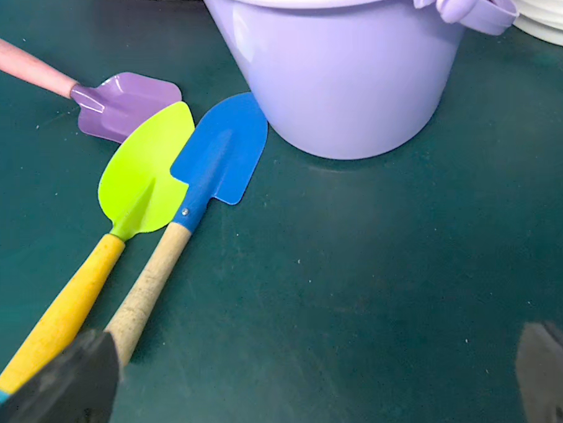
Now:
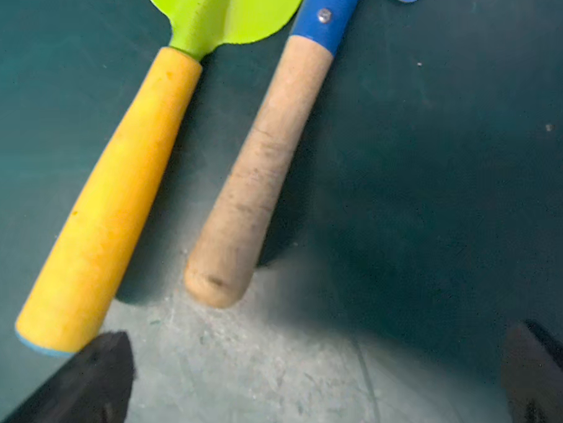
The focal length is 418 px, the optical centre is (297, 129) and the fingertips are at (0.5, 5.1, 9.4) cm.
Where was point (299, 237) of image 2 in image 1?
[166, 338]
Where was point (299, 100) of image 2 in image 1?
[167, 253]
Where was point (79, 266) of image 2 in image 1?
[37, 347]
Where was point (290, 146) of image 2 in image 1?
[161, 278]
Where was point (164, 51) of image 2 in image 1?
[106, 236]
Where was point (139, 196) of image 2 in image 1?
[78, 310]
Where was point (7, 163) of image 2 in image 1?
[3, 310]
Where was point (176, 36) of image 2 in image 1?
[113, 229]
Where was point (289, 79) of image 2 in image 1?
[163, 243]
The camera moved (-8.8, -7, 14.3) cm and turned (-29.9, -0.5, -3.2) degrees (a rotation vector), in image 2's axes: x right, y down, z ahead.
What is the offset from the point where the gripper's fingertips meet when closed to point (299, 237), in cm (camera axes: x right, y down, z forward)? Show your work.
Same point in image 1: (166, 338)
Lens distortion: small, but non-square pixels can throw off triangulation
Depth by eye ≈ 15.9 cm
Right of the camera ≈ 0.1 cm
Down from the camera ≈ 3.9 cm
Offset = (right, down, depth) − fingertips = (0.1, 3.9, 15.9) − (0.5, 5.1, 9.4) = (-0.4, -1.2, 6.5) cm
Would the fingertips close on that exact spot? no
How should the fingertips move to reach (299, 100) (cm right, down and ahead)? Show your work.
Same point in image 1: (167, 253)
Lens distortion: small
Without the rotation = (167, 253) rotated by (29.9, 0.5, 3.2) degrees = (172, 22)
Parallax in x = 172 − 299 = -127 px
Pixels from centre = 172 − 297 = -125 px
Depth = (focal length × move right − pixels from centre × move ahead) / parallax = (418 × (-8.8) − (-125) × 14.3) / (-127) = (-3678.4 − (-1787.5)) / (-127) = -1890.9 / (-127) = 14.9 cm
Right of the camera = (x − centre x) × depth / focal length = (299 − 297) × 14.9 / 418 = 0.1 cm
Down from the camera = (y − centre y) × depth / focal length = (100 − 129) × 14.9 / 418 = -1.0 cm
Offset = (right, down, depth) − fingertips = (0.1, -1.0, 14.9) − (0.5, 5.1, 9.4) = (-0.4, -6.1, 5.5) cm
Would the fingertips close on that exact spot? no
